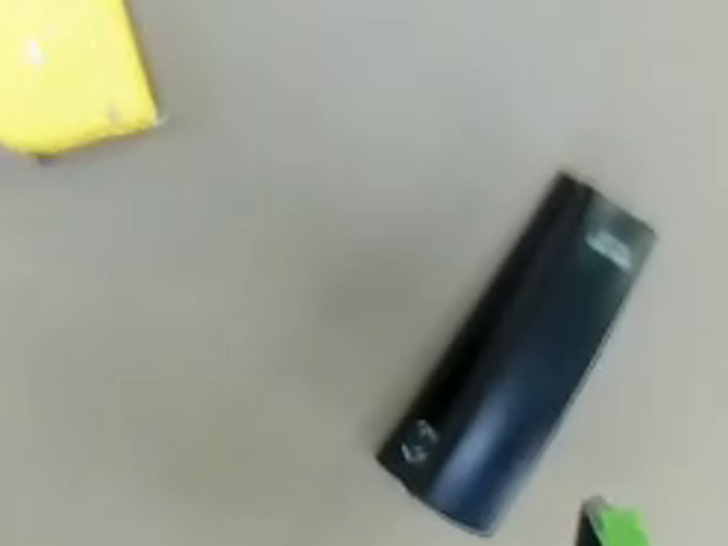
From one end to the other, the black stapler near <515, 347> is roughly 11.1 cm.
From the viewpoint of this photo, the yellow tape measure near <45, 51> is 31.9 cm away.
